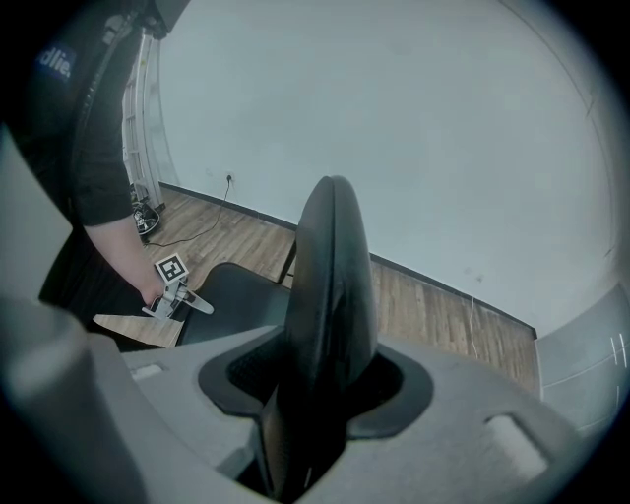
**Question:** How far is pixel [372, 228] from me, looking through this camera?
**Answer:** From the viewpoint of this photo, pixel [372, 228] is 105.8 cm away.

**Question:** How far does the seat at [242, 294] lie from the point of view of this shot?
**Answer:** The seat at [242, 294] sits 41.1 cm from the camera.

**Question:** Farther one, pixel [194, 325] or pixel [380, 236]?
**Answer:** Of pixel [194, 325] and pixel [380, 236], the one with the larger depth is pixel [380, 236].

